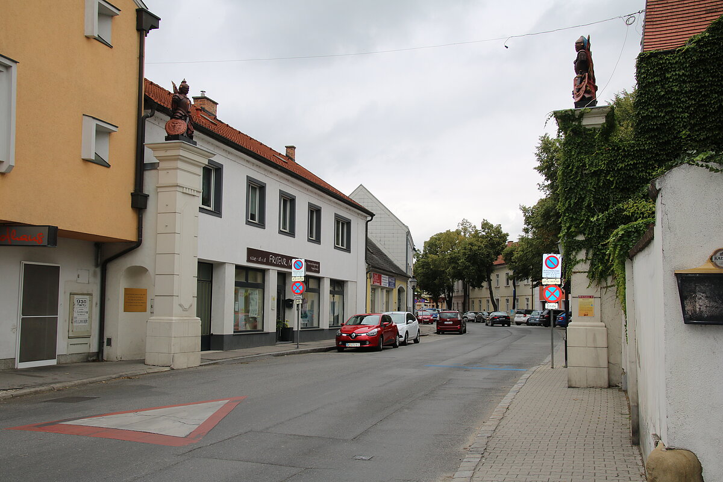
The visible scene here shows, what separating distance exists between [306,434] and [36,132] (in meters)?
9.15

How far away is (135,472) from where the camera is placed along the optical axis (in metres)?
6.11

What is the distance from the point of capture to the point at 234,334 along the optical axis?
2131 centimetres

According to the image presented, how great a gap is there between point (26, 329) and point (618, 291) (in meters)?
12.5

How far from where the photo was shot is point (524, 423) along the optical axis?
29.3 feet

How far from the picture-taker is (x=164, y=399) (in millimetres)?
10656

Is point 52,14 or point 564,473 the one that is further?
point 52,14

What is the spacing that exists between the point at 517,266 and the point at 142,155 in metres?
45.4

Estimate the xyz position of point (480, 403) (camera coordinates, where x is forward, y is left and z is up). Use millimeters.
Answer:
(11211, -2117, -2889)

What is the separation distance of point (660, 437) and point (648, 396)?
2.68ft

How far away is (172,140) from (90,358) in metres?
6.06

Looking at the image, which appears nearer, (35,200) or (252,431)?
(252,431)

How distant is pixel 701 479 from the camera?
4516mm

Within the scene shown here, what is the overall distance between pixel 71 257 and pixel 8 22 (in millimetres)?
5762

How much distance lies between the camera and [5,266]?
13.7m

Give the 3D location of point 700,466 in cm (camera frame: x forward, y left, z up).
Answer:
(452, -243, -162)

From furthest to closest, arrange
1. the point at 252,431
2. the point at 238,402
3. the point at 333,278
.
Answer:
1. the point at 333,278
2. the point at 238,402
3. the point at 252,431

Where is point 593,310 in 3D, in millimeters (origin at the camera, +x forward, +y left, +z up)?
(12812, -4723, -1415)

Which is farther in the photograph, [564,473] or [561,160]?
[561,160]

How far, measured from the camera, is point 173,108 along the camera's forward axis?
16625mm

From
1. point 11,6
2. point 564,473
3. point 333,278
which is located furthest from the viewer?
point 333,278

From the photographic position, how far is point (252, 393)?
11461mm

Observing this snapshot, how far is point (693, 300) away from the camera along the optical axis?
4543 mm
